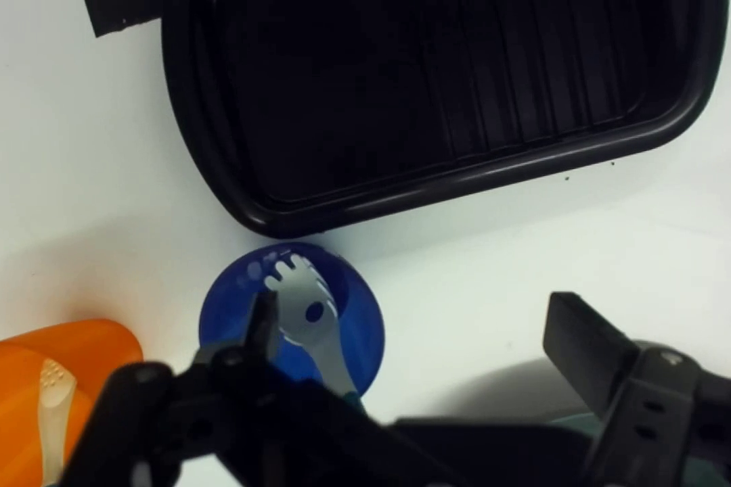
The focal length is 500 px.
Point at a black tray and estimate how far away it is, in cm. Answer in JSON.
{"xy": [367, 109], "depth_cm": 26.3}
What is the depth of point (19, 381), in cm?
26.6
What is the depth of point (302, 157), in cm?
27.0
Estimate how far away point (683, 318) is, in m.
0.269
